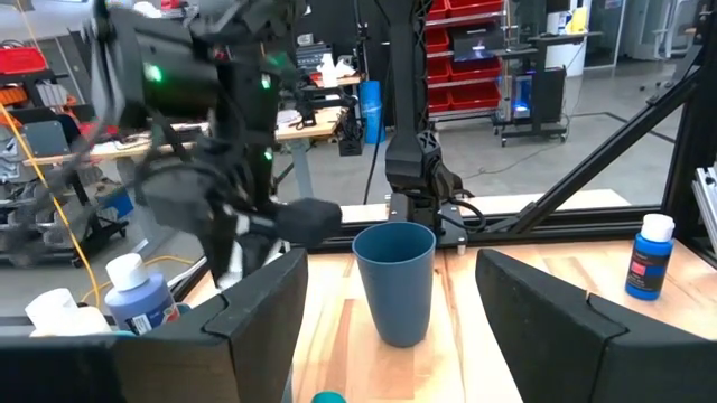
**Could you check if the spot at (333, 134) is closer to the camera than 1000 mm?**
no

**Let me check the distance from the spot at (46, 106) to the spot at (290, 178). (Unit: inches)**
69.0 in

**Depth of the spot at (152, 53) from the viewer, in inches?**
9.4 in

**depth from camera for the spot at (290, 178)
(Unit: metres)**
3.338 m

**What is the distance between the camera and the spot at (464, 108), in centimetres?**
397.2 cm

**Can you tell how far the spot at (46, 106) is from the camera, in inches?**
87.0 in

